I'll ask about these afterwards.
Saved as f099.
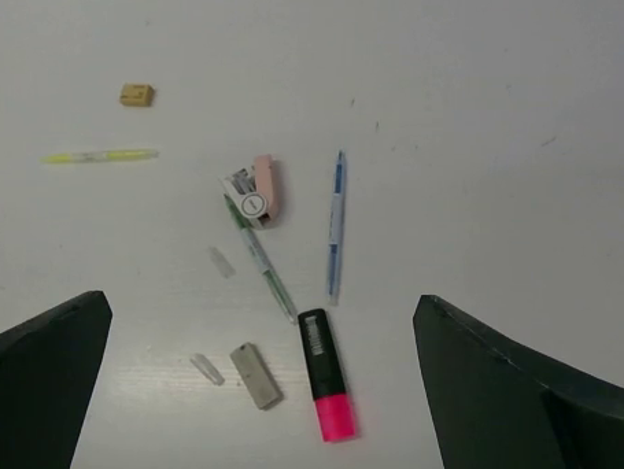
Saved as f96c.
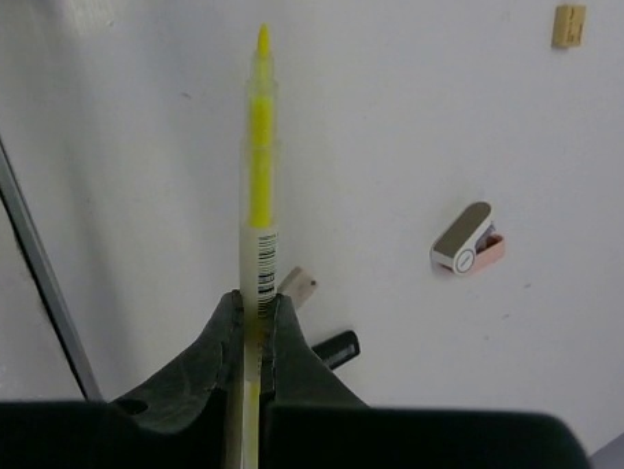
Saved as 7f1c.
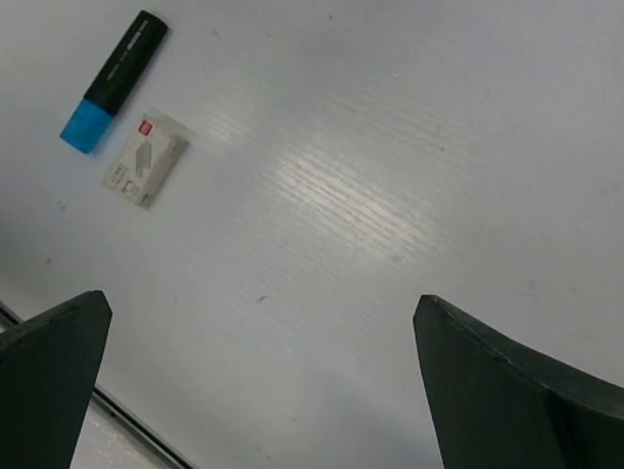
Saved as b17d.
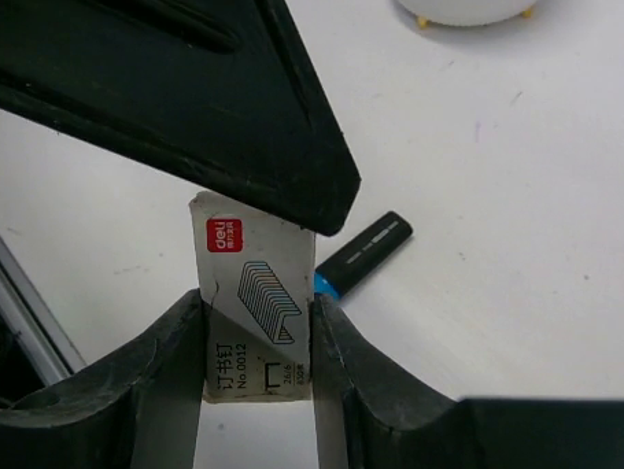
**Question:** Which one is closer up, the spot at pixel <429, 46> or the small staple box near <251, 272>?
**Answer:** The small staple box near <251, 272>.

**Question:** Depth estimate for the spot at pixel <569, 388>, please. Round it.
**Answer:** 32 centimeters.

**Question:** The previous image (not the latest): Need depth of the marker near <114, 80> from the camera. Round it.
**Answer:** 35 centimeters.

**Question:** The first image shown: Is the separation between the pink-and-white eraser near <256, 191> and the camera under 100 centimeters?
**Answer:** Yes.

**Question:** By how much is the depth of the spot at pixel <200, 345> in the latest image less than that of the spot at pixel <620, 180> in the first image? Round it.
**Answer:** 31 centimeters.

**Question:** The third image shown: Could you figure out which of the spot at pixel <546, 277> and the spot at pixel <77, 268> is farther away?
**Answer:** The spot at pixel <77, 268>.

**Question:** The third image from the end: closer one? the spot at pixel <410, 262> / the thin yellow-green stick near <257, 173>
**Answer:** The thin yellow-green stick near <257, 173>.

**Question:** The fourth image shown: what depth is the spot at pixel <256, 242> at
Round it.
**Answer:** 13 centimeters.

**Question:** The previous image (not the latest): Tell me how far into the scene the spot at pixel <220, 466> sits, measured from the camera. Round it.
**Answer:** 32 centimeters.

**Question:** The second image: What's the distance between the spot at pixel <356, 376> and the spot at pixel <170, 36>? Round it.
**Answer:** 31 centimeters.

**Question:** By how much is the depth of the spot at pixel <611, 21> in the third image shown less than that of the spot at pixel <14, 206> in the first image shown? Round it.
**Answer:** 28 centimeters.

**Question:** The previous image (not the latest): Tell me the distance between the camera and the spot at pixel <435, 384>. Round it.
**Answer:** 13 centimeters.

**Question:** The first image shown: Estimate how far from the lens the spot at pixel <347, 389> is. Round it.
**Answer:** 44 centimeters.

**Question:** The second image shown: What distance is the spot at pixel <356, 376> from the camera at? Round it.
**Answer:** 46 centimeters.

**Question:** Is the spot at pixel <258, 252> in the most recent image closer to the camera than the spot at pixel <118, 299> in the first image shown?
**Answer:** Yes.

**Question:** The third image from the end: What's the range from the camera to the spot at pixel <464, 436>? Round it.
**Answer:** 3 centimeters.

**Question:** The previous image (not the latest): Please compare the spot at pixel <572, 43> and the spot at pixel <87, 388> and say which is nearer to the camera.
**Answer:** The spot at pixel <87, 388>.

